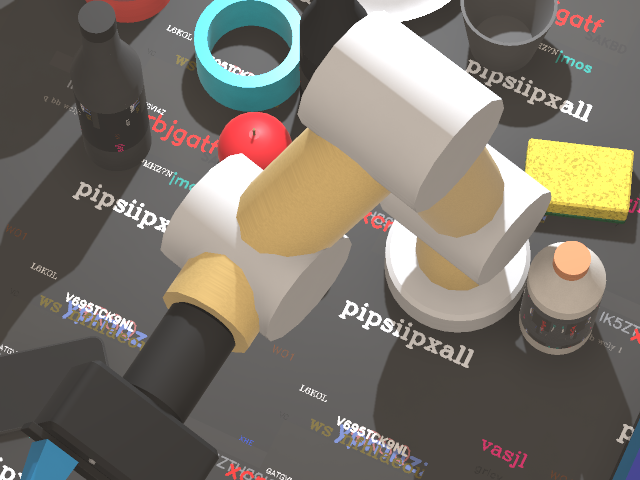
How much distance separates the camera from the sponge at pixel (582, 179)?
2.07 metres
depth from camera for the bottle at pixel (562, 297)
1.94 metres
Does the cup at pixel (506, 30) fall at a range of less than 3.1 metres from the camera?
Yes
